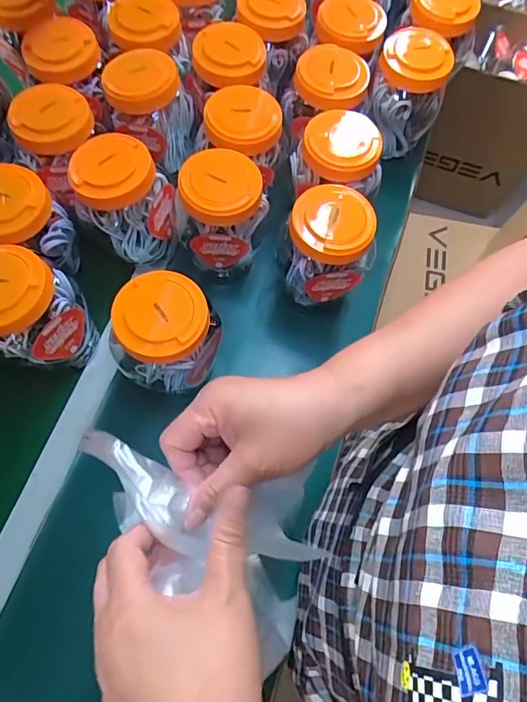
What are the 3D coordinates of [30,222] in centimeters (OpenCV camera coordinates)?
(-25.5, -14.1, 51.6)

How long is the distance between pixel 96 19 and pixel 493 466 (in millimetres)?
805

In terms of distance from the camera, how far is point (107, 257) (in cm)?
66.8

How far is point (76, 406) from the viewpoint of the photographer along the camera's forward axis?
617 mm

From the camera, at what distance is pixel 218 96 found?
553 mm

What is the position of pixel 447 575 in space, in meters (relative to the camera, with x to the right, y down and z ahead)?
(0.072, 0.088, 0.185)

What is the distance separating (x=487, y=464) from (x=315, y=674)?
1.010 ft

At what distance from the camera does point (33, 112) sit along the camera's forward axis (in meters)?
0.559

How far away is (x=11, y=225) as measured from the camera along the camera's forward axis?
1.672 ft

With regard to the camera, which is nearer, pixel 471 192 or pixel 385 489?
pixel 385 489

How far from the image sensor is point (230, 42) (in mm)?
596

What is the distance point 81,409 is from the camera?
2.030 feet

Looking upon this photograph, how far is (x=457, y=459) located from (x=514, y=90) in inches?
60.15

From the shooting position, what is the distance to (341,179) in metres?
0.569

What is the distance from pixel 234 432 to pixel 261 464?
25mm

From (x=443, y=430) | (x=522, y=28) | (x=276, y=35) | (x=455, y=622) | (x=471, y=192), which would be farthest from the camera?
(x=471, y=192)

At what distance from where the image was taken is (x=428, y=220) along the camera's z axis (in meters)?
1.381

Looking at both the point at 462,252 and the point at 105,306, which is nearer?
the point at 105,306

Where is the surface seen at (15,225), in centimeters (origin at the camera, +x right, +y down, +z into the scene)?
(-26.8, -13.6, 51.1)

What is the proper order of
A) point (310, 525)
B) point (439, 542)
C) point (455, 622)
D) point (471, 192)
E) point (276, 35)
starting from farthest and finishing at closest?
point (471, 192) → point (276, 35) → point (310, 525) → point (439, 542) → point (455, 622)

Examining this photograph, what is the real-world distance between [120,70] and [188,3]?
190 millimetres

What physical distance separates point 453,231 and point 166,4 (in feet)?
3.312
